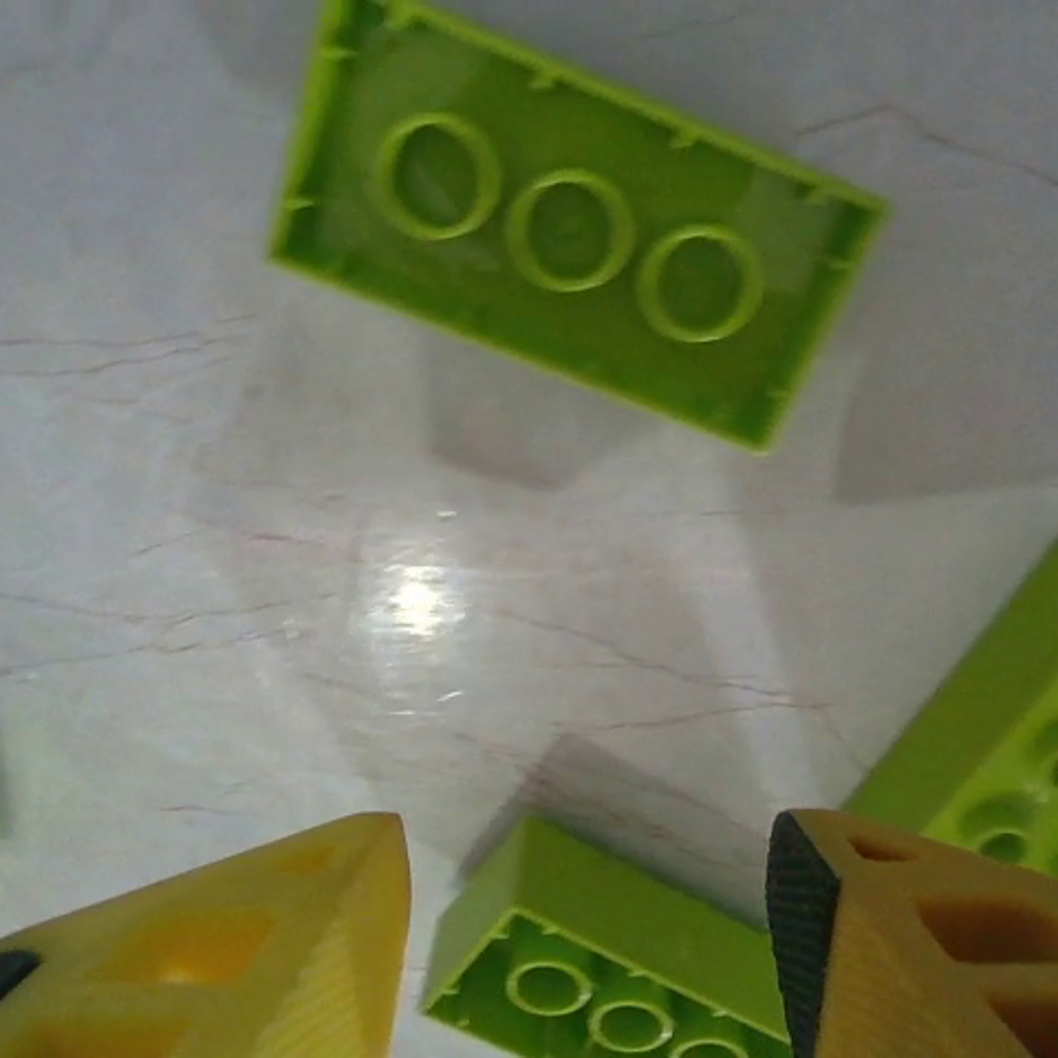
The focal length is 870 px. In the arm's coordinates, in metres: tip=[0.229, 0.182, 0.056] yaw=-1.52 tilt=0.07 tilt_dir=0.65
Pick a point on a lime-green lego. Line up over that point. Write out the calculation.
Lime-green lego: pixel (609, 968)
Spot straight below the gripper: (598, 640)
Offset right in the image: about 0.001 m
Offset up in the image: about -0.053 m
Image right, in the arm's axes = (cos(yaw), sin(yaw)) = (cos(-1.52), sin(-1.52)) = (0.051, -0.999)
Image up, in the arm's axes = (-sin(yaw), cos(yaw)) = (0.999, 0.051)
Move = offset right * image right + offset up * image up = 0.001 * (0.051, -0.999) + (-0.053) * (0.999, 0.051) = (-0.053, -0.004) m
New position = tip + move = (0.229, 0.182) + (-0.053, -0.004) = (0.176, 0.178) m
Length of the move = sqrt((-0.053)^2 + (-0.004)^2) = 0.053 m
Lined up before moving (within 0.02 m)? 0.053 >= 0.02, so no
